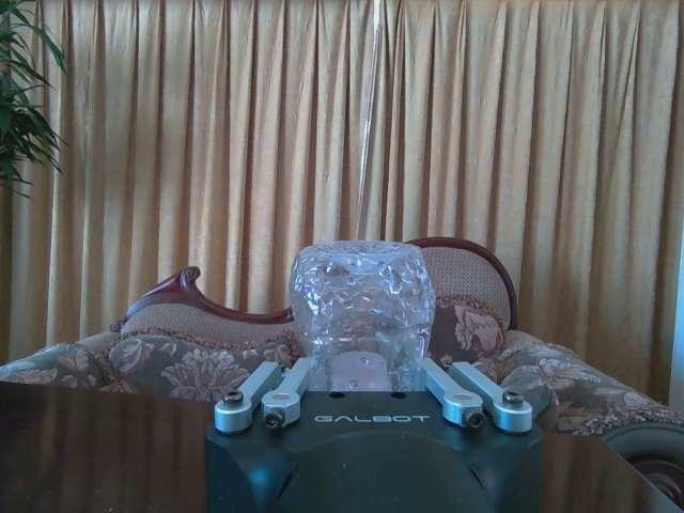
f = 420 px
Q: Estimate how far from the lens the spot at [532, 264] is. (Unit: centimeters)
A: 223
Q: Would you say the spot at [425, 214] or the spot at [199, 333] is farther from the camera?
A: spot at [425, 214]
Q: Please tell me the depth of the spot at [477, 18] as seen from the camera. (Unit: centimeters)
A: 222
Q: Depth of the spot at [25, 233] from the viewer in centimeters?
A: 240
Q: I'd like the distance from the camera to the spot at [72, 158]. (Unit: centimeters)
A: 237
Q: If I drew a straight line from the spot at [199, 333] to the spot at [477, 18], how long would it be in centimeters?
A: 213
Q: Please report the distance between the lens and the spot at [662, 268]. (Unit: centimeters)
A: 214
Q: I'm wondering how far the spot at [425, 214] is from the spot at [72, 158]. (Unit: centimeters)
A: 203
